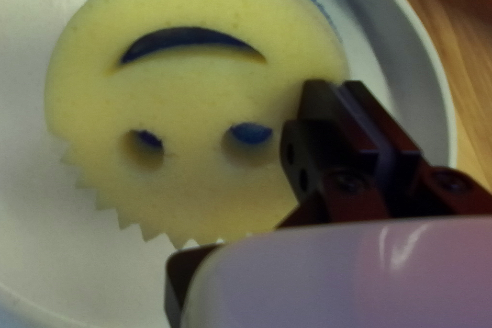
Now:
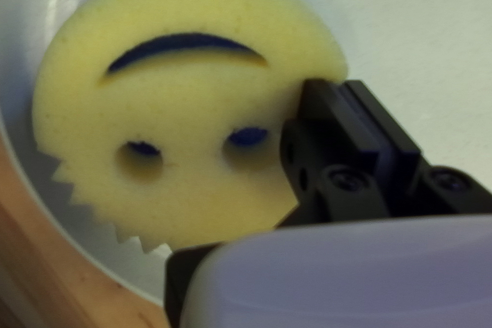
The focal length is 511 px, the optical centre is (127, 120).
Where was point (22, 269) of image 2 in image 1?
out of view
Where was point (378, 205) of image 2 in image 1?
on the gripper
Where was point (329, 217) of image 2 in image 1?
on the gripper
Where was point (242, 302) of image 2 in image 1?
on the gripper
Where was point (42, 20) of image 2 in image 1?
out of view
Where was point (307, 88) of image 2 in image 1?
on the gripper
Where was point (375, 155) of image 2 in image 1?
on the gripper
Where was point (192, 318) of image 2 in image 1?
on the gripper
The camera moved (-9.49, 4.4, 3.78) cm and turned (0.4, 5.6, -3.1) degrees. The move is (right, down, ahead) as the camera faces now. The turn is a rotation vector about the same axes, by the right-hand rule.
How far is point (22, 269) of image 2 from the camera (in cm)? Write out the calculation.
In image 1: out of view, so can't triangulate
Estimated depth ≈ 25.3 cm
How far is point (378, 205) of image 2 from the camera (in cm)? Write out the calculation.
In image 1: it moves with the camera, so can't triangulate
Estimated depth ≈ 10.5 cm
